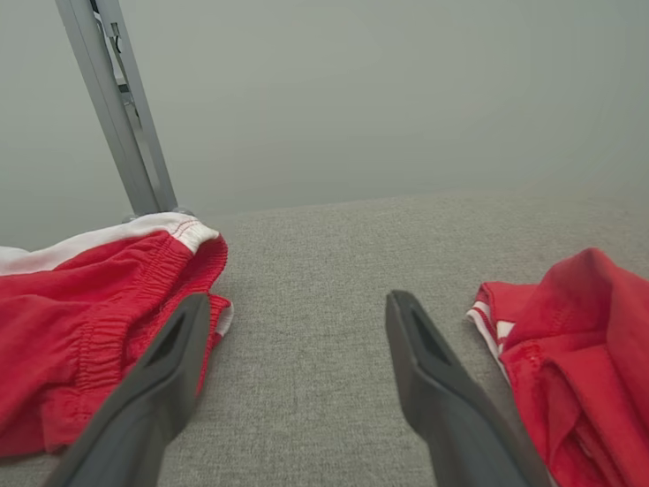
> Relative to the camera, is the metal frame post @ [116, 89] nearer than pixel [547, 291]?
no
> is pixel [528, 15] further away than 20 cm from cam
yes
